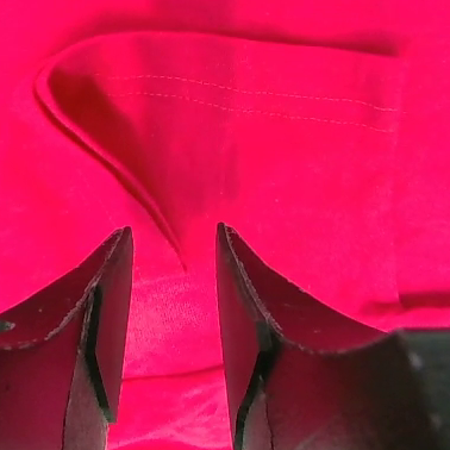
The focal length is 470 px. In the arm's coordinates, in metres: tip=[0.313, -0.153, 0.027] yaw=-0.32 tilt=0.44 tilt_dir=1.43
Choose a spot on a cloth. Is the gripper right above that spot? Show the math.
Cloth: pixel (29, 75)
Where the gripper would land: (175, 220)
Offset right in the image ≈ -0.044 m
Offset up in the image ≈ 0.050 m
Image right, in the arm's axes = (cos(yaw), sin(yaw)) = (cos(-0.32), sin(-0.32)) = (0.949, -0.315)
Image up, in the arm's axes = (-sin(yaw), cos(yaw)) = (0.315, 0.949)
Move = offset right × image right + offset up × image up = -0.044 × (0.949, -0.315) + 0.050 × (0.315, 0.949) = (-0.026, 0.061) m
New position = tip + move = (0.313, -0.153) + (-0.026, 0.061) = (0.287, -0.092) m
Distance to move = √((-0.026)² + 0.061²) = 0.066 m
Lined up (within 0.02 m)? 0.066 ≥ 0.02, so no
